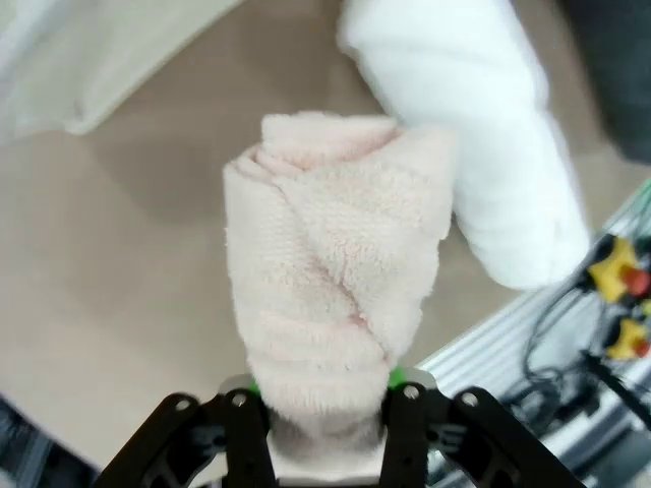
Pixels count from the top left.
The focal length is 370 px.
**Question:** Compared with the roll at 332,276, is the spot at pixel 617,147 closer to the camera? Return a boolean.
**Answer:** False

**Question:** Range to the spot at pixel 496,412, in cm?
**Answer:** 9.4 cm.

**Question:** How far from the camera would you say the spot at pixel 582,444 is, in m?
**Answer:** 0.750 m.

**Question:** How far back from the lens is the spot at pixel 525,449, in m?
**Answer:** 0.078 m.

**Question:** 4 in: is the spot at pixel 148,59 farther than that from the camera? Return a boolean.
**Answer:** True

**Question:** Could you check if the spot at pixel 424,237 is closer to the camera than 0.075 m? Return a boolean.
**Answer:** False

